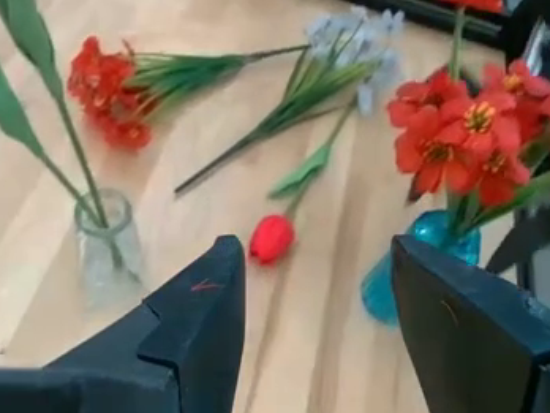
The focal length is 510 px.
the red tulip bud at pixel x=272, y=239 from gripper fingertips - 0.35 metres
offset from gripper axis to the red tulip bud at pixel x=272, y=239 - left by 0.01 metres and down by 0.15 metres
